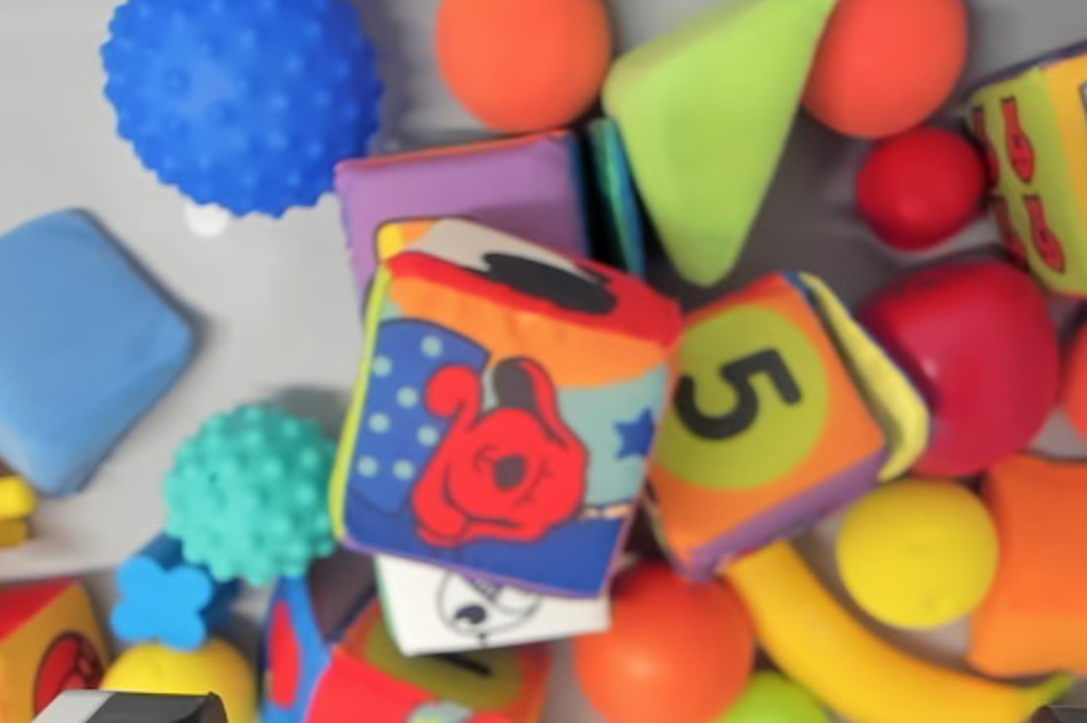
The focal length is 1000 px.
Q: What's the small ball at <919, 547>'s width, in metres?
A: 0.061
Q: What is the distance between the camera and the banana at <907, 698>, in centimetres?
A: 42.5
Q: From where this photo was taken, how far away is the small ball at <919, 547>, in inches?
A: 15.0
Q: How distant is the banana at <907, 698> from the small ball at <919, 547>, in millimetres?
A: 80
